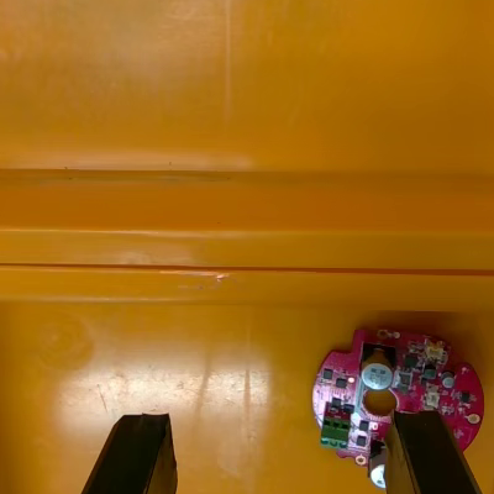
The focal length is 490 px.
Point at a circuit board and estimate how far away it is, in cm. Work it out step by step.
Position in the image: (352, 401)
Opposite edges: (314, 404), (478, 379)
Apparent span = √((478 - 314)² + (404 - 379)²) = 166 px
Physical span ≈ 8.9 cm
Distance = focal length · physical span / apparent span = 490 · 8.9 / 166 = 26.3 cm
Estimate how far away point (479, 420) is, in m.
0.258
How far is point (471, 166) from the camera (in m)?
0.233
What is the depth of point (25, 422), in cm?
28.3
